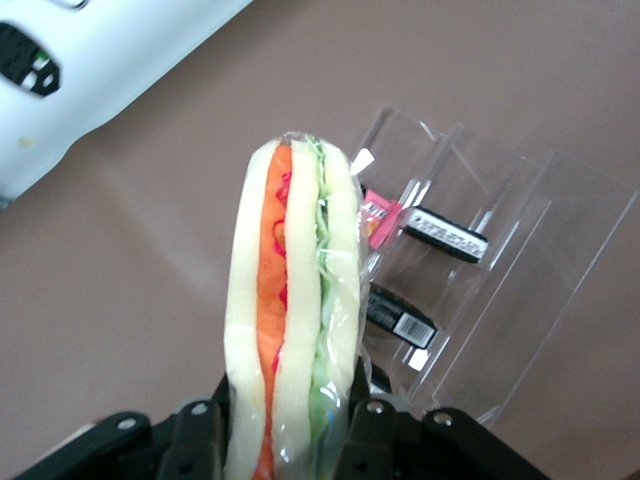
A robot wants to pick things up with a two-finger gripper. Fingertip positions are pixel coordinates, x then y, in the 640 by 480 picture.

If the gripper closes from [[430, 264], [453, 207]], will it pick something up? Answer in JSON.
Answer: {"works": true}

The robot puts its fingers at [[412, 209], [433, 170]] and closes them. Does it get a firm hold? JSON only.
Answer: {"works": false, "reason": "finger_hits_object"}

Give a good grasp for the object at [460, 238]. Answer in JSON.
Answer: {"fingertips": [[427, 257], [451, 211]]}

